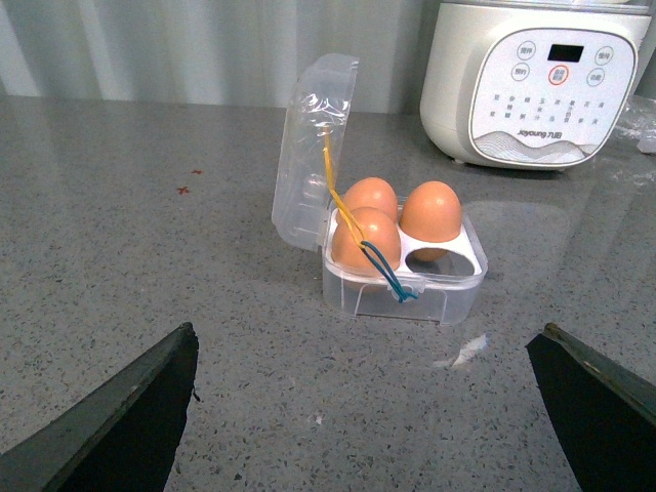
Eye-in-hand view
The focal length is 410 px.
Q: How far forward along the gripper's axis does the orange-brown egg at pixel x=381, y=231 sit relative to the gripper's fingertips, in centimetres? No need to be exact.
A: 13 cm
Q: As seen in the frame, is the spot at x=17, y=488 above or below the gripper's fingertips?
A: below
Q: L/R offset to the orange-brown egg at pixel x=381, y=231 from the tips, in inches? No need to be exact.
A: 1 in right
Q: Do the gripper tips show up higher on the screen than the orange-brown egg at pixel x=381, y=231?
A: no
